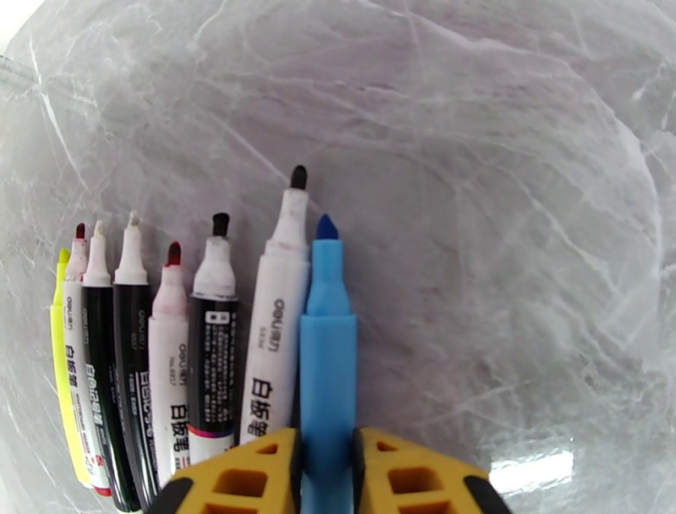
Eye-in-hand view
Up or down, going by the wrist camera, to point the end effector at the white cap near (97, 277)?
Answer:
up
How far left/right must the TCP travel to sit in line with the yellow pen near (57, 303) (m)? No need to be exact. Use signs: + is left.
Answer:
0.13
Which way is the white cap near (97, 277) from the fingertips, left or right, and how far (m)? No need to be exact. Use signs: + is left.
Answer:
0.09
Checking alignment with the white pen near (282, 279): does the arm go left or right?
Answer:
left
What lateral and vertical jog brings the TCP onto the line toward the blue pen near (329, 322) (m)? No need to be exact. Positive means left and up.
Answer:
[0.00, 0.03]
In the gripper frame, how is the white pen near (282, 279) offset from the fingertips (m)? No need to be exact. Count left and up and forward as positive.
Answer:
[0.01, 0.04, 0.02]
